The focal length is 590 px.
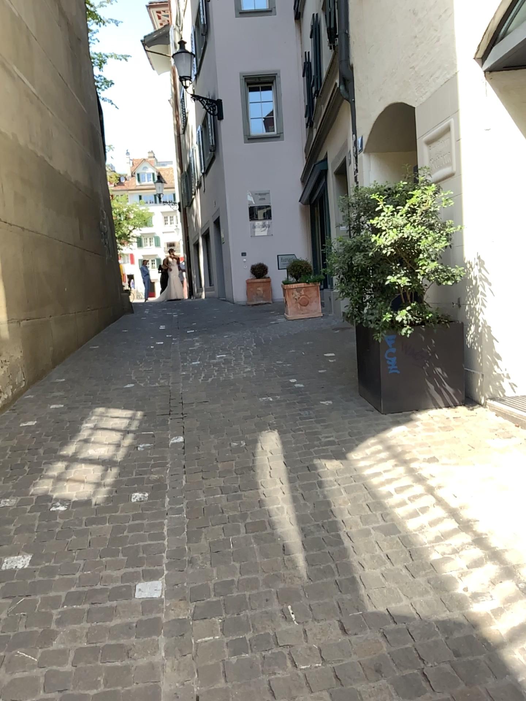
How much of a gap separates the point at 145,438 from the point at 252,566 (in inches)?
70.7

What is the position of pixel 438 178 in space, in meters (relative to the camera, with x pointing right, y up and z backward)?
(1.35, 1.32, -4.55)

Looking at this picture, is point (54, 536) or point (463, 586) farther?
point (54, 536)

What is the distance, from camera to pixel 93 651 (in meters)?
2.00

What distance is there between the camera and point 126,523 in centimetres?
285

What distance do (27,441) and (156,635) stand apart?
2346mm

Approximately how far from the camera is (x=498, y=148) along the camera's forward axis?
12.9 feet

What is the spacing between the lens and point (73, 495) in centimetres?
316

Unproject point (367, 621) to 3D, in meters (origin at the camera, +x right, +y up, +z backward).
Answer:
(0.36, -0.96, -2.06)

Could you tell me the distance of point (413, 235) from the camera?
12.3 feet

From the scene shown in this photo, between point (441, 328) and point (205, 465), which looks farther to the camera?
point (441, 328)

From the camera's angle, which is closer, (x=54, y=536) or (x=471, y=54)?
(x=54, y=536)

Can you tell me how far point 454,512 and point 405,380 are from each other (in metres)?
1.52

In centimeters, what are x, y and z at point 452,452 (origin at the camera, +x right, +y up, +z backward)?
(107, -59, -334)

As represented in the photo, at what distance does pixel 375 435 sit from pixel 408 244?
127cm

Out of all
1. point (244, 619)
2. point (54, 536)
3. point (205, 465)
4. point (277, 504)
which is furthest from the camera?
point (205, 465)

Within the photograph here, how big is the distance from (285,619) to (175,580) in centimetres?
51

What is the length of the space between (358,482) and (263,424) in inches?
47.6

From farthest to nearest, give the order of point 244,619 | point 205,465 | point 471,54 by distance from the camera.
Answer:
point 471,54 > point 205,465 > point 244,619

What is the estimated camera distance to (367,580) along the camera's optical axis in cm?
227

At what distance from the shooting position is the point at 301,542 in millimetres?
2584

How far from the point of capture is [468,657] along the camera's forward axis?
73.0 inches

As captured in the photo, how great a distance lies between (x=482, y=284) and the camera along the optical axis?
160 inches
